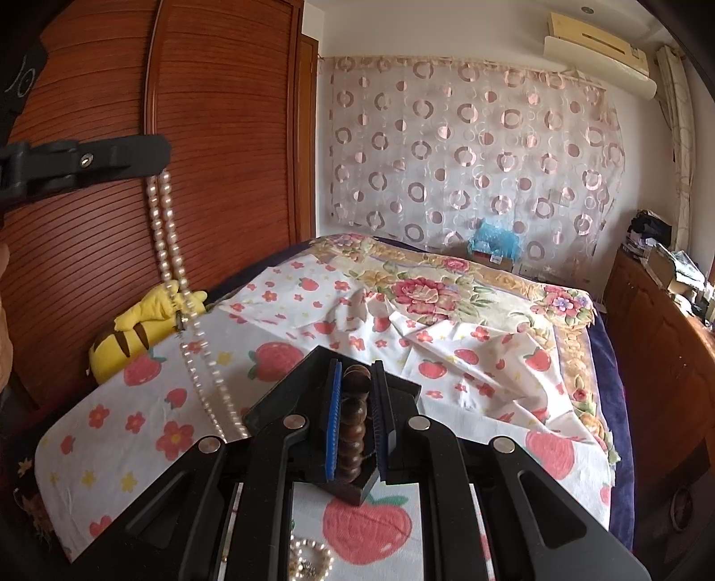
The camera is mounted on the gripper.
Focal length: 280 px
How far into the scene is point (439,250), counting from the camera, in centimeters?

202.0 cm.

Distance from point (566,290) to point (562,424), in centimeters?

My estimate is 88.5 cm.

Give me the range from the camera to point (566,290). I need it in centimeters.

102.7 cm, roughly.

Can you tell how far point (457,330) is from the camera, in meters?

I'd estimate 0.855 m.

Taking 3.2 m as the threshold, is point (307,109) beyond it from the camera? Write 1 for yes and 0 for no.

0

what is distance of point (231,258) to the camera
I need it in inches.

Somewhere near 41.2 in.

